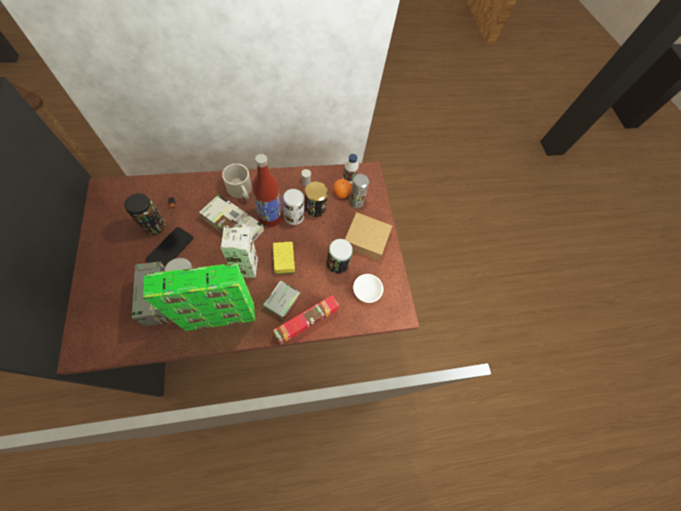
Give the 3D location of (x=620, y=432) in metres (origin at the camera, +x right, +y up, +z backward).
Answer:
(1.428, -0.902, -1.816)

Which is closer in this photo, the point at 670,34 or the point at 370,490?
the point at 370,490

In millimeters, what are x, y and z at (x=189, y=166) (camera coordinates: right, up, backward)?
(-658, 388, -1550)

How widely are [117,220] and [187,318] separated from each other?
480 millimetres

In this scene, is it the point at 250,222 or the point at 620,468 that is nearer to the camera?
the point at 250,222

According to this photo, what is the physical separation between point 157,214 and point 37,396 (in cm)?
125.7

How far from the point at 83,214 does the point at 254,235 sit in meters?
0.555

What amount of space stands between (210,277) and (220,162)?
0.926m

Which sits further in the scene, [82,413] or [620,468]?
[620,468]

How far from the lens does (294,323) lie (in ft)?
3.351

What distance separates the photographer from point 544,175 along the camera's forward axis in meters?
2.492

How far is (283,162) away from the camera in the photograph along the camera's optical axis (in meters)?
1.614

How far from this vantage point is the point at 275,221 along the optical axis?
1.175 metres

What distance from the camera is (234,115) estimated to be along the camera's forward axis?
4.378 feet

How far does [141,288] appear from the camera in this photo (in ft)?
3.199

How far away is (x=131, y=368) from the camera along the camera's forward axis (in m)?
1.380

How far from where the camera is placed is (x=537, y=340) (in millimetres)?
1980

